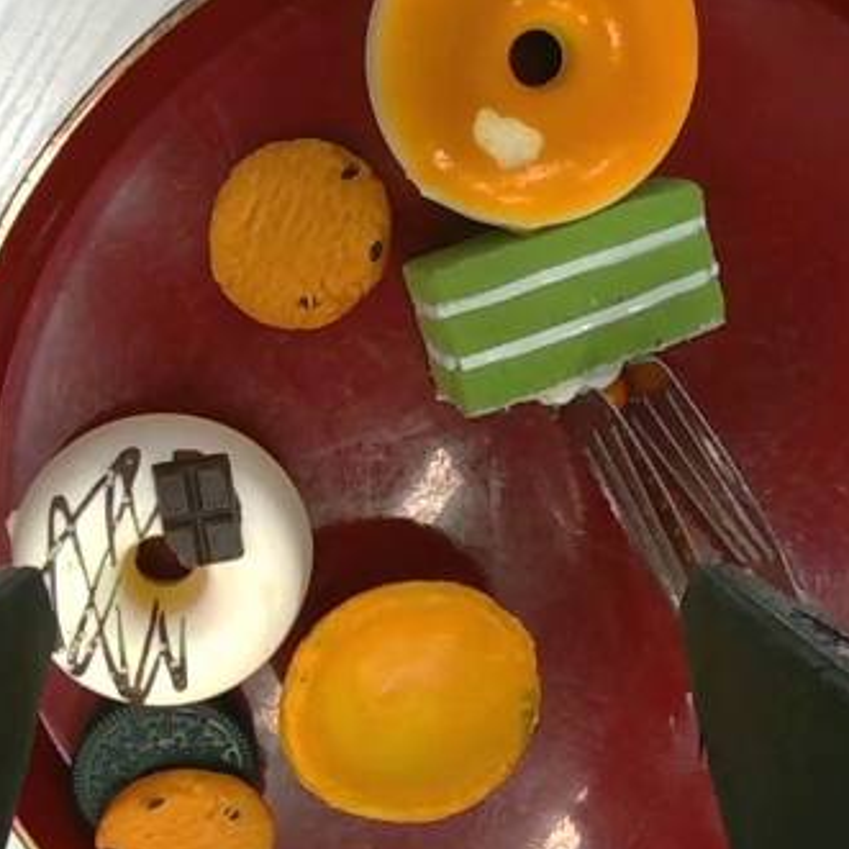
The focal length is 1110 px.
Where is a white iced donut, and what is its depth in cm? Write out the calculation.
Pixel: (168, 627)
Endpoints: (115, 424), (221, 691)
Apparent span = sqrt((221 - 115)**2 + (691 - 424)**2) = 287 px
Physical span ~ 6.4 cm
Distance = focal length * physical span / apparent span = 1110 * 6.4 / 287 = 24.8 cm
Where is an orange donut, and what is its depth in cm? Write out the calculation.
Pixel: (532, 21)
Endpoints: (368, 52), (696, 52)
Apparent span = 696 - 368 = 328 px
Physical span ~ 6.9 cm
Distance = focal length * physical span / apparent span = 1110 * 6.9 / 328 = 23.4 cm
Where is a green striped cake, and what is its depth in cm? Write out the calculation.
Pixel: (555, 303)
Endpoints: (430, 348), (713, 257)
Apparent span = sqrt((713 - 430)**2 + (348 - 257)**2) = 297 px
Physical span ~ 6.5 cm
Distance = focal length * physical span / apparent span = 1110 * 6.5 / 297 = 24.3 cm
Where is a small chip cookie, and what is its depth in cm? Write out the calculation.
Pixel: (303, 209)
Endpoints: (300, 139), (300, 329)
Apparent span = 329 - 139 = 190 px
Physical span ~ 4.2 cm
Distance = focal length * physical span / apparent span = 1110 * 4.2 / 190 = 24.5 cm
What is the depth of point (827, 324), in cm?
28.7
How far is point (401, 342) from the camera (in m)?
0.27
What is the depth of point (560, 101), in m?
0.23
